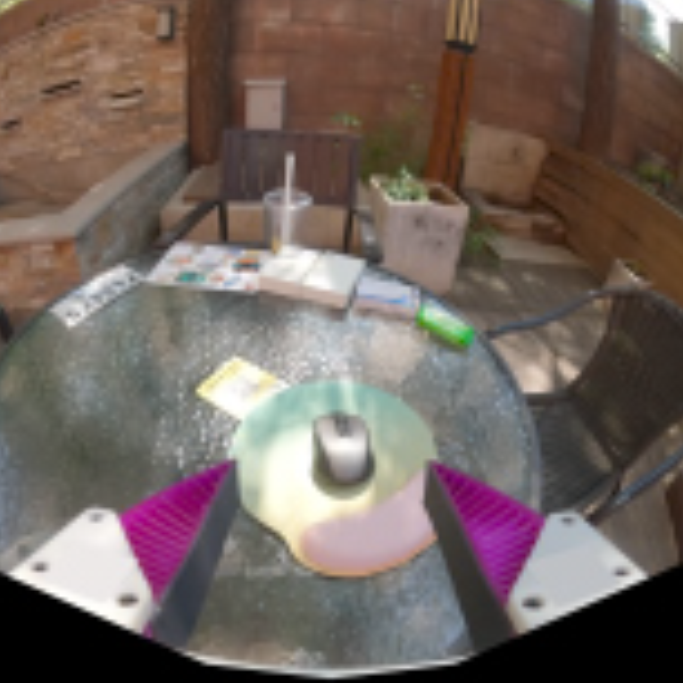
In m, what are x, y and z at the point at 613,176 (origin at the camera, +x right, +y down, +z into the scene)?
(2.052, -1.199, 2.176)

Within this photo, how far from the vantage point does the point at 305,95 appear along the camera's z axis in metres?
2.911

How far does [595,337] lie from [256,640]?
231.9cm

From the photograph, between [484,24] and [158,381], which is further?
[484,24]

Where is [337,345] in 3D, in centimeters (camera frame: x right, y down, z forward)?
(-0.6, 0.6, 55.7)

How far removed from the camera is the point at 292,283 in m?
0.627

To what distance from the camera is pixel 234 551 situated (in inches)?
12.41

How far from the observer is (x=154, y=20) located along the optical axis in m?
2.068

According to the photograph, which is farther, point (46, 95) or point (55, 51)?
point (46, 95)

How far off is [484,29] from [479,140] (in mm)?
1137

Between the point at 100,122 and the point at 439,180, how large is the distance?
2.968 m

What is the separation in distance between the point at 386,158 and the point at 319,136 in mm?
2367

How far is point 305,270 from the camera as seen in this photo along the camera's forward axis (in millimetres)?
658

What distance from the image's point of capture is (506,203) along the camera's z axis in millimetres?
3356

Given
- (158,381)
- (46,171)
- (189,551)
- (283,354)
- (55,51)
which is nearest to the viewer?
(189,551)

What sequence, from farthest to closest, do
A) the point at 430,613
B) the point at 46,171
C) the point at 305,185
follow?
the point at 46,171
the point at 305,185
the point at 430,613

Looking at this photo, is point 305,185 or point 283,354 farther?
point 305,185

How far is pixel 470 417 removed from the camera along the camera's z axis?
47.4 cm

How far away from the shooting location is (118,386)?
1.473 ft

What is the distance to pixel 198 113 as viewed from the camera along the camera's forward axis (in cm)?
263.4

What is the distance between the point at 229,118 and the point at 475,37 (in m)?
2.235

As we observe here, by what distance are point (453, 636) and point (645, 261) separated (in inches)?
107.75

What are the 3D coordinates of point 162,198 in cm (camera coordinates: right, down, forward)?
(-129.4, -102.8, 249.0)
